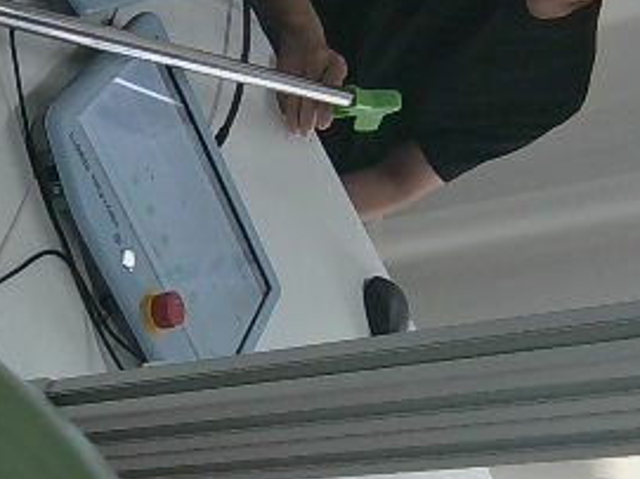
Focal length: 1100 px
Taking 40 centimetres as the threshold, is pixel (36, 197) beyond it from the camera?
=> Yep.
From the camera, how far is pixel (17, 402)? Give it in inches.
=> 7.5 inches.
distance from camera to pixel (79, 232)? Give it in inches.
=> 32.1 inches.
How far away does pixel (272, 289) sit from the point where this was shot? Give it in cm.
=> 104.7 centimetres.
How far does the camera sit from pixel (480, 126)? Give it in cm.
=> 159.7 centimetres.
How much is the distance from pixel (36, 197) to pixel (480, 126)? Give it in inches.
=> 36.5 inches.
